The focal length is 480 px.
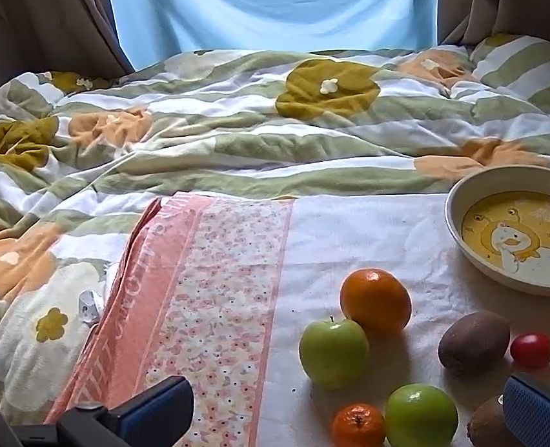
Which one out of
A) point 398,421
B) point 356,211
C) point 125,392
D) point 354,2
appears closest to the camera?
point 398,421

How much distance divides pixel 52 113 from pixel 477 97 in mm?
1149

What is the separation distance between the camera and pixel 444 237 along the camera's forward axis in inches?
19.03

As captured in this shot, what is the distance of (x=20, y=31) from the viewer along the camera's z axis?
1521mm

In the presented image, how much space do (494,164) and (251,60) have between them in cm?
75.1

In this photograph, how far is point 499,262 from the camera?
1.415 ft

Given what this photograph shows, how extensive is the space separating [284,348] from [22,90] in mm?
1331

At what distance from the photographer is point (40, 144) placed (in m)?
1.15

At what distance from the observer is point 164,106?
1224mm

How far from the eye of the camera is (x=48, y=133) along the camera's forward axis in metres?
1.17

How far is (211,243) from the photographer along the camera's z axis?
0.54 m

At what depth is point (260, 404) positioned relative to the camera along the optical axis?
0.37 meters

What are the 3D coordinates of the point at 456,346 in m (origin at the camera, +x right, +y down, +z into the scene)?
(0.137, 0.092, 0.338)

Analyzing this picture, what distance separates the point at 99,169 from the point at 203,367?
83.5 centimetres

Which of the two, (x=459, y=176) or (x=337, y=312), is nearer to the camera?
(x=337, y=312)

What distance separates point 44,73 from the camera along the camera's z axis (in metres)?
1.46

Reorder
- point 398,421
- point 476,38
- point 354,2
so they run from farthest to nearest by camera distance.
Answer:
point 354,2, point 476,38, point 398,421

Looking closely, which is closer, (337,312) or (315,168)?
(337,312)

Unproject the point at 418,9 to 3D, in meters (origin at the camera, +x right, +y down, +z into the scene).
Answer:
(0.475, -0.762, 1.522)

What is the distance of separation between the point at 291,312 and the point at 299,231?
4.63 inches

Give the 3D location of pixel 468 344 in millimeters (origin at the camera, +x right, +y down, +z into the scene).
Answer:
(145, 91, 334)

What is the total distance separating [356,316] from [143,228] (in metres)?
0.30

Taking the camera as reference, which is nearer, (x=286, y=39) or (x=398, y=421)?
(x=398, y=421)
